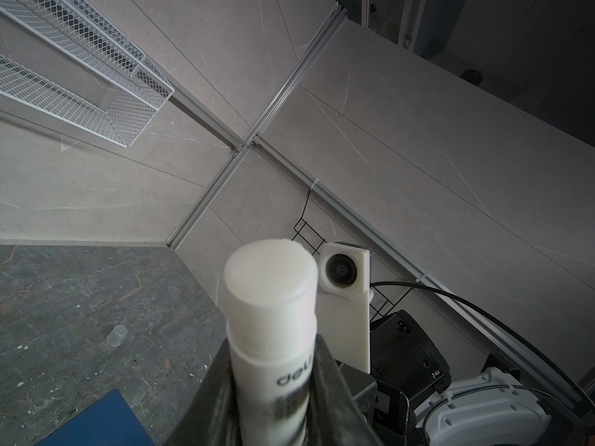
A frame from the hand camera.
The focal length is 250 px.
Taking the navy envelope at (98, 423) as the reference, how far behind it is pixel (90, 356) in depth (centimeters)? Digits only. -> 5.4
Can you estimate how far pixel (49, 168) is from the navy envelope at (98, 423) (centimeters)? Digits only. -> 42.4
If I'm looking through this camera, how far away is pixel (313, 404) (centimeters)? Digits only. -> 7.9
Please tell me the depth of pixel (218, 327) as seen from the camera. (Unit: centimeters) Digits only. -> 70.4
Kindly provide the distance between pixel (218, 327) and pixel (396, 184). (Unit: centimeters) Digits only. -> 63.6
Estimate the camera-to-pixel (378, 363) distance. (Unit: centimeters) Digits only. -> 23.0
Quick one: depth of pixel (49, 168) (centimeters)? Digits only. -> 43.1
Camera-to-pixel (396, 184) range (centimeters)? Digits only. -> 74.2
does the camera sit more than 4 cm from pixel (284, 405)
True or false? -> True
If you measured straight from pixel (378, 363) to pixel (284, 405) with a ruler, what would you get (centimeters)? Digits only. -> 18.7
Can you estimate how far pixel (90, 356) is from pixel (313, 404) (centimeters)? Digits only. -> 50.3
